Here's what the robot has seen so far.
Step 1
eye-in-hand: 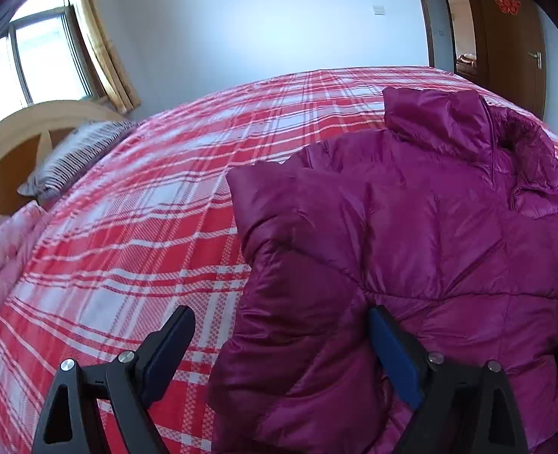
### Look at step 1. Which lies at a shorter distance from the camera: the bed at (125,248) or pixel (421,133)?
Pixel (421,133)

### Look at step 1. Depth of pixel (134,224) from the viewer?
24 cm

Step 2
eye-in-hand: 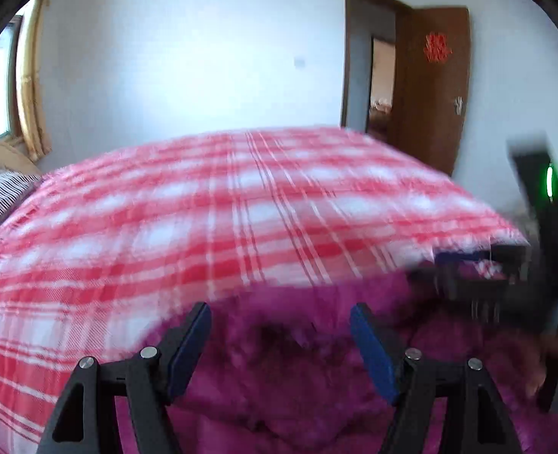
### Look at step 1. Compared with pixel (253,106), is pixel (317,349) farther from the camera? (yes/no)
No

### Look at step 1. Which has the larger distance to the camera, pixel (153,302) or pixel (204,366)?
Pixel (153,302)

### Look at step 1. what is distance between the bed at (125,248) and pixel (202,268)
11 cm

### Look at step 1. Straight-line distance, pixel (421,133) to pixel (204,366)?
24 cm

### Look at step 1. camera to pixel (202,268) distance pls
17 cm

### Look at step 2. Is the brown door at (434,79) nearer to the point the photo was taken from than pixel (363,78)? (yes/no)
Yes

